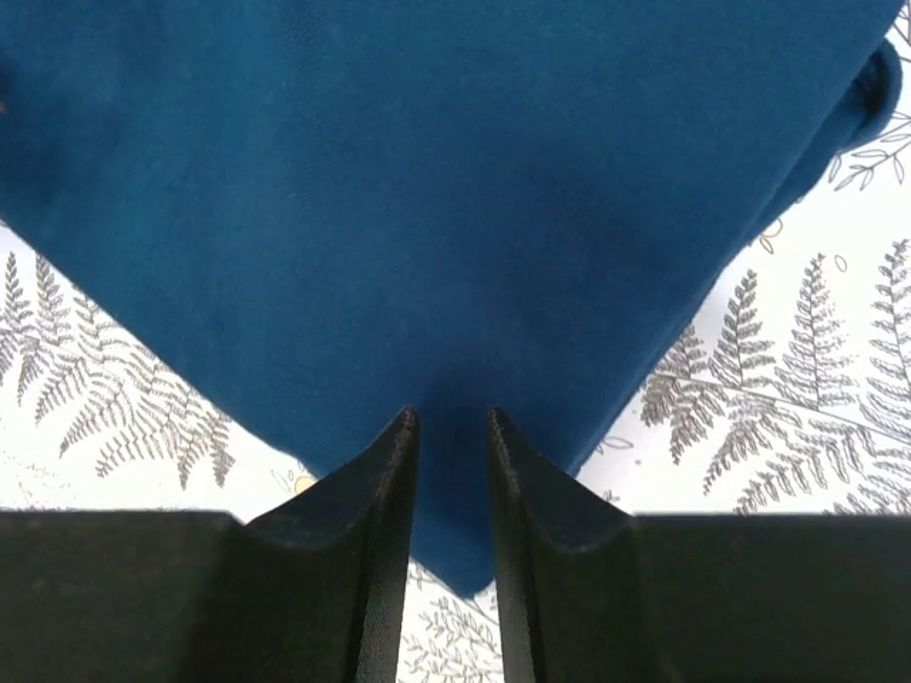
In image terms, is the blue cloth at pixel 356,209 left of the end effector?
yes
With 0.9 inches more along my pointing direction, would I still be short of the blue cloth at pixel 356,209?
yes
